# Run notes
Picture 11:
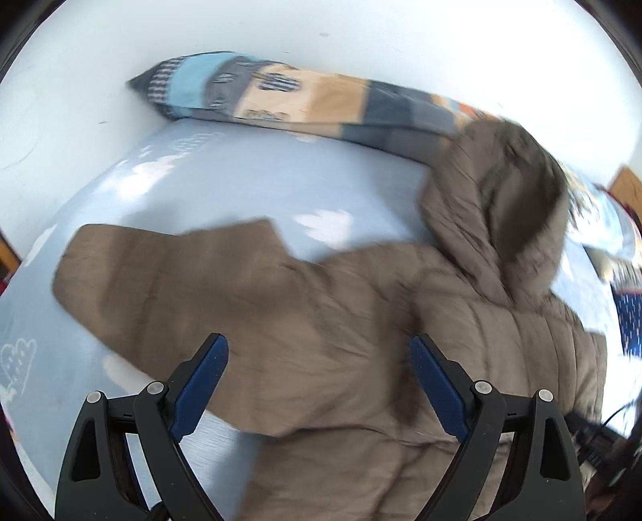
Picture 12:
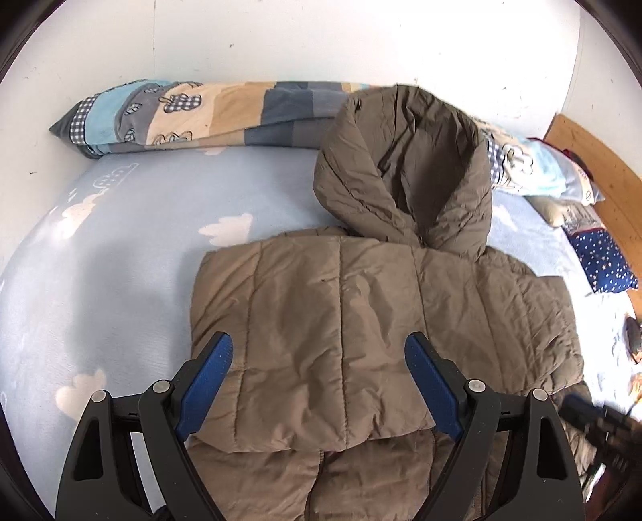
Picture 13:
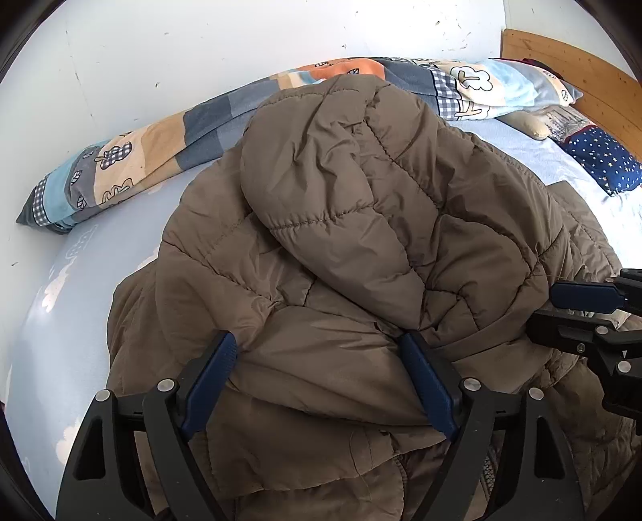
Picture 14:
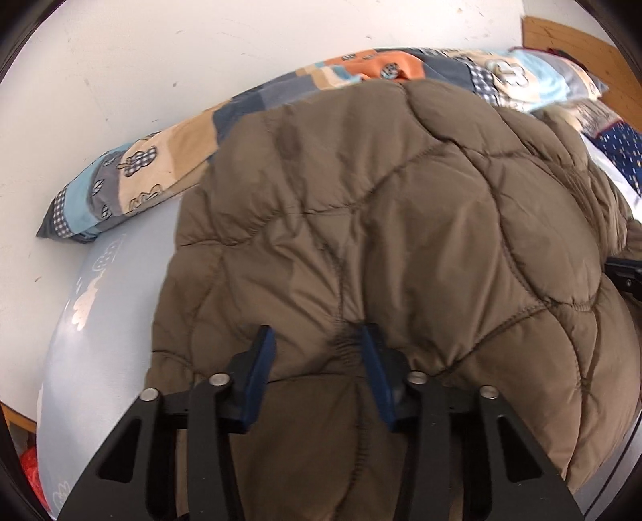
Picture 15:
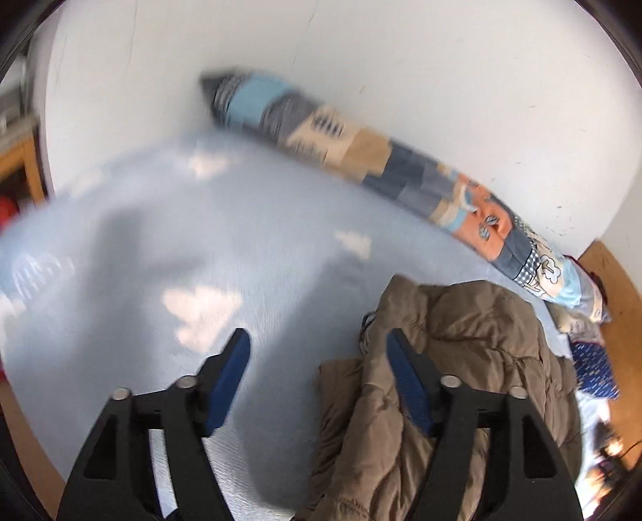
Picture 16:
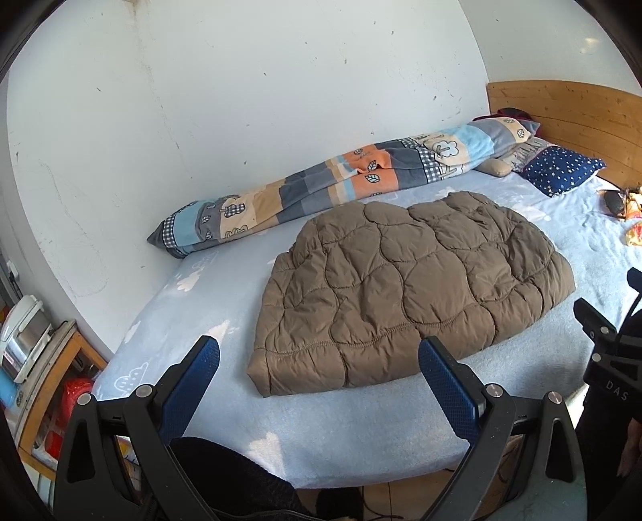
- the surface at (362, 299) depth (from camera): 315 mm
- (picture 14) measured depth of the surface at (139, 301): 305 mm
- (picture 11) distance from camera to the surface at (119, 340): 200 mm
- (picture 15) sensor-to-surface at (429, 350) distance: 217 mm
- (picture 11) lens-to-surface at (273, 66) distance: 462 mm
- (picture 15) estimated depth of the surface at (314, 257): 376 mm
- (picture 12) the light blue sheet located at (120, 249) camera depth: 283 mm
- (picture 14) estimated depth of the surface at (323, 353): 118 mm
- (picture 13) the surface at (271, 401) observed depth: 89 mm
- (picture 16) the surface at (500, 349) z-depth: 254 mm
